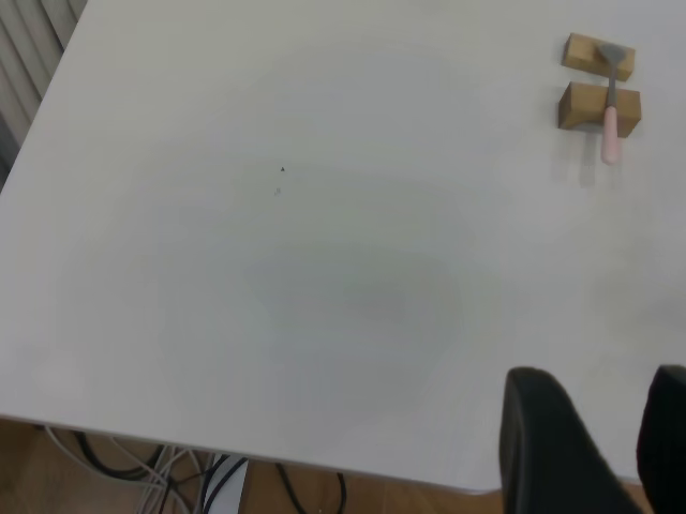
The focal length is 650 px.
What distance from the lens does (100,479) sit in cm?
117.7

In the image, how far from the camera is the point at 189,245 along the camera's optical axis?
20.60 inches

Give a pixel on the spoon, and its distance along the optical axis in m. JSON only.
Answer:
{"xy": [610, 120], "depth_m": 0.551}

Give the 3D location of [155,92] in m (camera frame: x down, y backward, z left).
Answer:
(-0.154, -0.589, 0.173)

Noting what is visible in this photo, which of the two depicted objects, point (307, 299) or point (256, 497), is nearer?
point (307, 299)

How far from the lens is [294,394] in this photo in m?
0.473

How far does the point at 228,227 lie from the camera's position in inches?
20.94

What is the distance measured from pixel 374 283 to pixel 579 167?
0.210 m

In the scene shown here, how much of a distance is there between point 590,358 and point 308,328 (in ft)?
0.693

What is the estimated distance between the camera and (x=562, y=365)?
48.9 cm

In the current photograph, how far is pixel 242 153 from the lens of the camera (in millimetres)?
564

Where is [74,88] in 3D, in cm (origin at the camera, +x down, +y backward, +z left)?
(-15.7, -58.9, 24.5)

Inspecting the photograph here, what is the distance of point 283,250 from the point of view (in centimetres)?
52.4

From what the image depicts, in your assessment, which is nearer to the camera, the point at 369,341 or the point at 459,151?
the point at 369,341

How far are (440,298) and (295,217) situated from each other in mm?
135

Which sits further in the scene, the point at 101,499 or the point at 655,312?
the point at 101,499

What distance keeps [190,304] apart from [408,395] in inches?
7.02

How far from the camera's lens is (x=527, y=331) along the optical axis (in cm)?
50.0
